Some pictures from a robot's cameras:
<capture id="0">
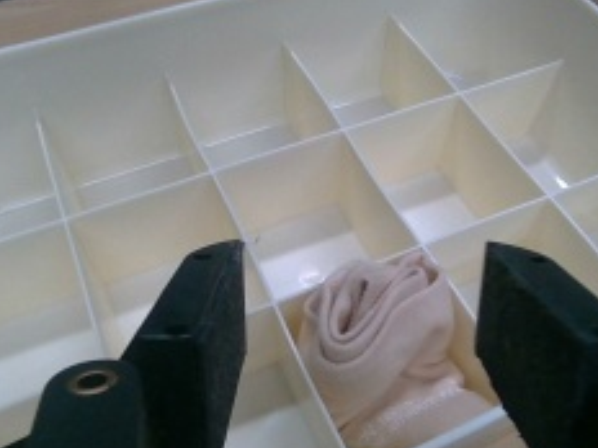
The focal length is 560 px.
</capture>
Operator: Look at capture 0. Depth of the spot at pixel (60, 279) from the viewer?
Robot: Roughly 22.7 cm.
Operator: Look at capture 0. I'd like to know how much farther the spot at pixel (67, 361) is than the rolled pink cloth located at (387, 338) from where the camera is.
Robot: The spot at pixel (67, 361) is 5.2 cm farther back.
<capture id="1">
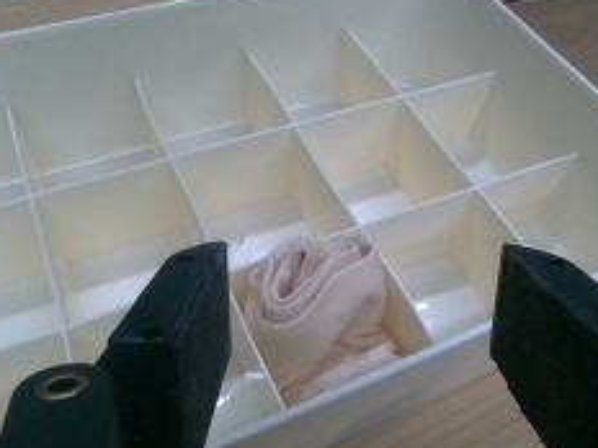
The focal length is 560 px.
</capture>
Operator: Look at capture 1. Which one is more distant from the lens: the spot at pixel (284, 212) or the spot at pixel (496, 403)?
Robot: The spot at pixel (284, 212).
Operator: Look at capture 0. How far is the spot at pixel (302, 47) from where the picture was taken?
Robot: That's 27.3 cm.
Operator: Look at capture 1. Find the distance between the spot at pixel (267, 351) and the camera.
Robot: That's 19.0 cm.
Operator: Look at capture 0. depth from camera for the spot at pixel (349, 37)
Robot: 28.1 cm or so.
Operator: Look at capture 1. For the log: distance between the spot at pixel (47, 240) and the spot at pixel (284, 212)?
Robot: Straight line: 11.2 cm.
